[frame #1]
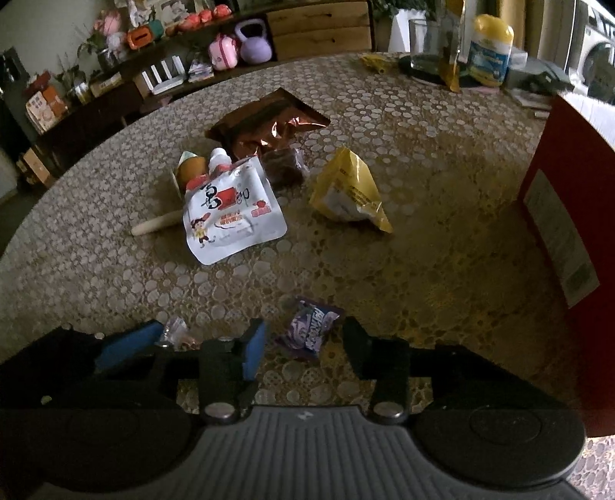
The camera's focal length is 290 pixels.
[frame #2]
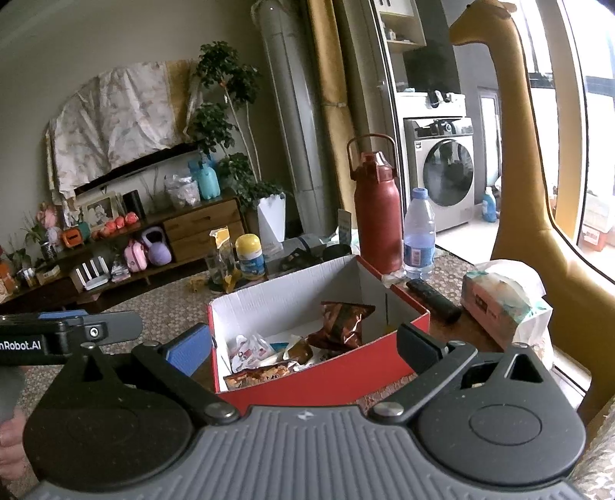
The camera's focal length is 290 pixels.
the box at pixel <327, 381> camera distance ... 12.2 inches
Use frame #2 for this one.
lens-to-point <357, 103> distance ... 58.8 inches
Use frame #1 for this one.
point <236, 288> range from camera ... 7.7 inches
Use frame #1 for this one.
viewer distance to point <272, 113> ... 9.7 inches
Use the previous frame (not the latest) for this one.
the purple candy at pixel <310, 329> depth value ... 6.3 inches
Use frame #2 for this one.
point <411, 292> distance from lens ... 21.5 inches
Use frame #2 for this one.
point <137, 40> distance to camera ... 51.5 inches
